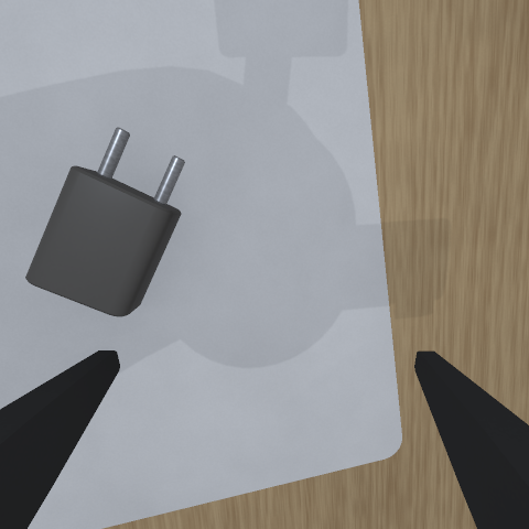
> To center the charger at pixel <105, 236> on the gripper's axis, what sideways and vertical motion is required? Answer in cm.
left: 4.9 and up: 4.5
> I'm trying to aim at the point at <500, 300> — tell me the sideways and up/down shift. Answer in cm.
right: 10.4 and up: 0.5
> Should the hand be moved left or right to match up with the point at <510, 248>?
right
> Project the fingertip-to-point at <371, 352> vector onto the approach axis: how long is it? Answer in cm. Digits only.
2.2
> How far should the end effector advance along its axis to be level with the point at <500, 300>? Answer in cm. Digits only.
3.6
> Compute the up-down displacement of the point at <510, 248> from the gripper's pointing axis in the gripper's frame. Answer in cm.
up: 2.8
